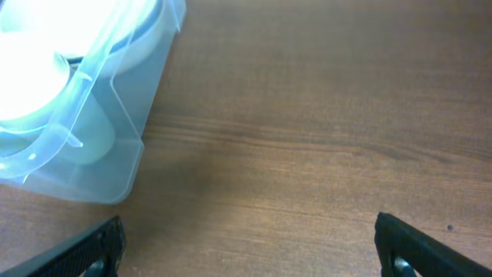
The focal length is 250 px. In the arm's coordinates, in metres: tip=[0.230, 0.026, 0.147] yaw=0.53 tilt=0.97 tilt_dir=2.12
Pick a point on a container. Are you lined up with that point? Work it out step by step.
Container: pixel (98, 111)
Where the gripper would land if it went straight down: (249, 263)
Gap right in the image ≈ -0.151 m
Gap up in the image ≈ 0.132 m
Image right, in the arm's axes = (cos(yaw), sin(yaw)) = (cos(0.53), sin(0.53)) = (0.863, 0.506)
Image up, in the arm's axes = (-sin(yaw), cos(yaw)) = (-0.506, 0.863)
Move = gap right · image right + gap up · image up = -0.151 · (0.863, 0.506) + 0.132 · (-0.506, 0.863) = (-0.197, 0.038) m
Target = tip + move = (0.230, 0.026) + (-0.197, 0.038) = (0.033, 0.064) m
Length of the move = √((-0.197)² + 0.038²) = 0.201 m
Lined up (within 0.02 m)? 0.201 ≥ 0.02, so no
